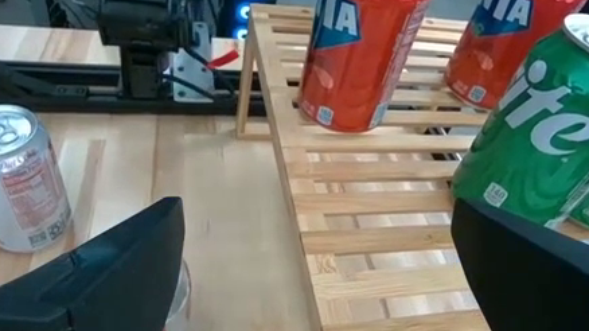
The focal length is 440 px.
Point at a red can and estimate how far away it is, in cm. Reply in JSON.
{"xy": [373, 30], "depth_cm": 26.0}
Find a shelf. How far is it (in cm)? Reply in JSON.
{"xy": [373, 271], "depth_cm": 23.5}
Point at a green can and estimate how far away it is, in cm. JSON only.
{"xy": [561, 124], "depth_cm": 20.2}
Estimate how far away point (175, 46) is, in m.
0.49
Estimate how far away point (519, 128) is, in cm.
21.8
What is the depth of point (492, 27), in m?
0.32
